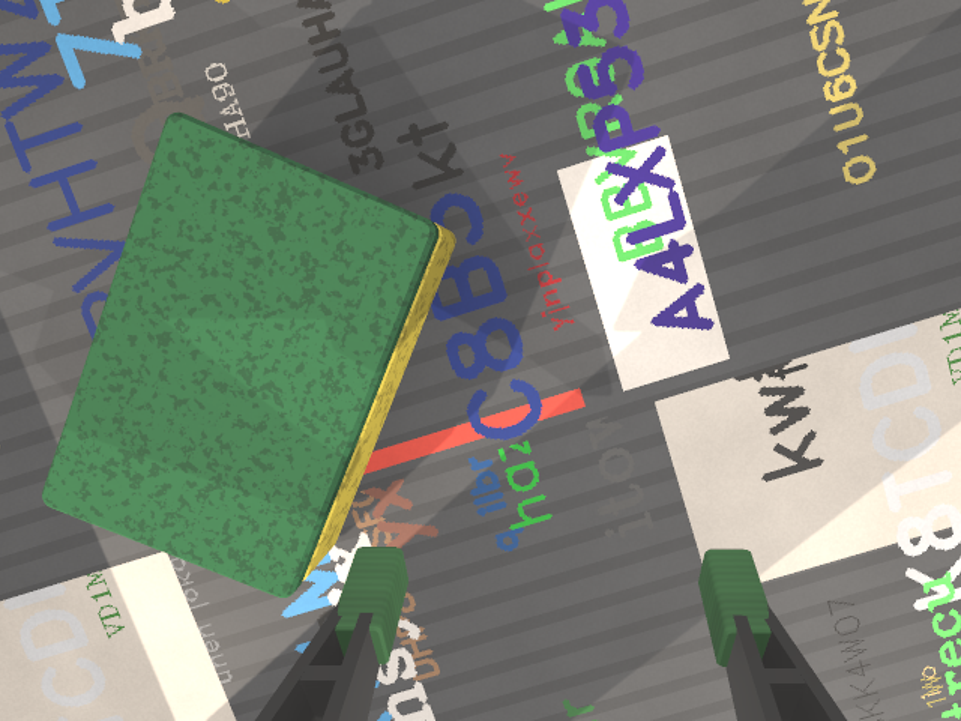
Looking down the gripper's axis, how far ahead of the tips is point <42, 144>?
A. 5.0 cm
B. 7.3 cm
B
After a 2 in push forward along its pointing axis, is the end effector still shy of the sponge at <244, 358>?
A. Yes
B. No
B
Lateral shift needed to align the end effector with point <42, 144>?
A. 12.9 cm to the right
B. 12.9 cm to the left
B
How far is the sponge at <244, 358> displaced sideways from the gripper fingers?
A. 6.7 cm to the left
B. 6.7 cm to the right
A
